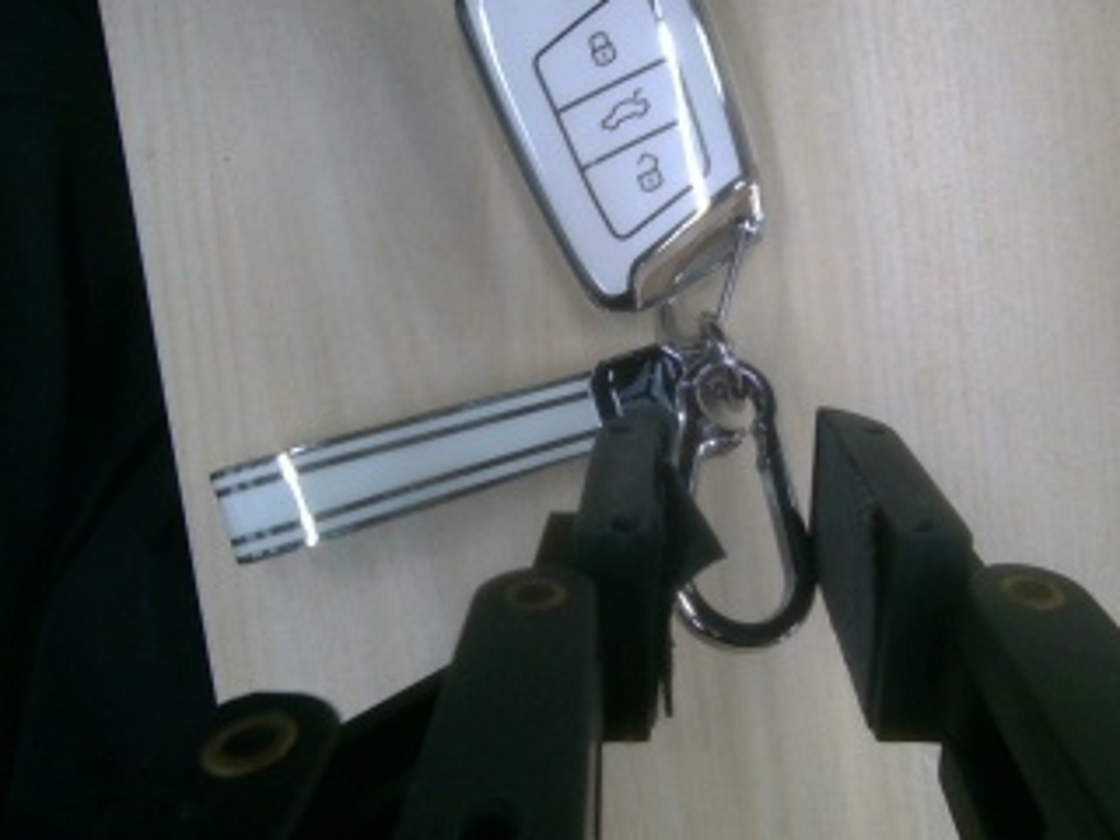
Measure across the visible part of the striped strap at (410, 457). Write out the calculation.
Real size ≈ 1.6 cm
Opposite edges: (399, 420), (424, 504)
Size in the image = √((424 − 399)² + (504 − 420)²) = 88 px
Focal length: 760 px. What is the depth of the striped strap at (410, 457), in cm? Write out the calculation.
Distance = focal length × real size / size in the image = 760 × 1.6 / 88 = 13.8 cm
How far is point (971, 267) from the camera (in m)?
0.14
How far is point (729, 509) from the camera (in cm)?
13.9
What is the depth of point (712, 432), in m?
0.12
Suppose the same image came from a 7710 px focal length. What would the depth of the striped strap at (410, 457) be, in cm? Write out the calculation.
Distance = focal length × real size / size in the image = 7710 × 1.6 / 88 = 140.2 cm
